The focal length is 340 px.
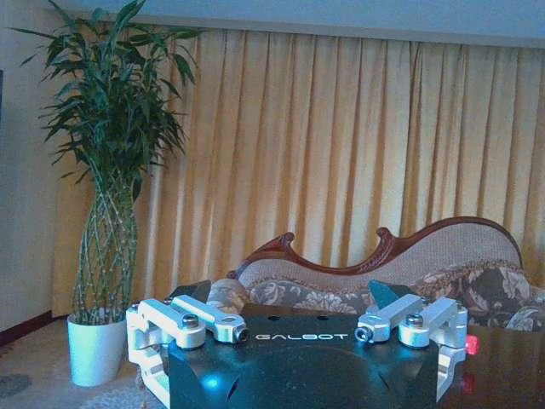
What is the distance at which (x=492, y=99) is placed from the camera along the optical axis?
8.159ft

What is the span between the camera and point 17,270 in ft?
7.429

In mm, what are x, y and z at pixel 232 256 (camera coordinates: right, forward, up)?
(-318, 2555, -365)

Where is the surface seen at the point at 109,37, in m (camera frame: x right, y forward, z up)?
(-0.888, 1.795, 0.928)

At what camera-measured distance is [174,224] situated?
2.554m

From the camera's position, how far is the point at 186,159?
8.399 ft

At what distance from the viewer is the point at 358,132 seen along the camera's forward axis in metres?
2.500

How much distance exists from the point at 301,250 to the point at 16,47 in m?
2.314

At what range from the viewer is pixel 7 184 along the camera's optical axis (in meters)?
2.125

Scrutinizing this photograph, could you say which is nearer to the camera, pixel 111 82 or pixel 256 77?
pixel 111 82

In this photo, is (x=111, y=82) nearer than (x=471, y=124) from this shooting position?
Yes

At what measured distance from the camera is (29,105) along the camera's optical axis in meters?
2.236

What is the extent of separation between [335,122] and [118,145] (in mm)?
1514

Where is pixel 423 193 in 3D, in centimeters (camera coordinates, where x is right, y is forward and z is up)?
(112.5, 250.8, 11.3)

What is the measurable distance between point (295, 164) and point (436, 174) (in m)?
1.064

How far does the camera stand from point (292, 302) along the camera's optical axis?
5.554 feet

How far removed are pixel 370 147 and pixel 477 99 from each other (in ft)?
2.904

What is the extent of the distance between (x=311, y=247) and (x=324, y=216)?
25.8cm

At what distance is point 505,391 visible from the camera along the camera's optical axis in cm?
51.0

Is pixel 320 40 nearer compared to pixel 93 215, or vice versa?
pixel 93 215

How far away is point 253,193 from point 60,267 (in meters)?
1.599
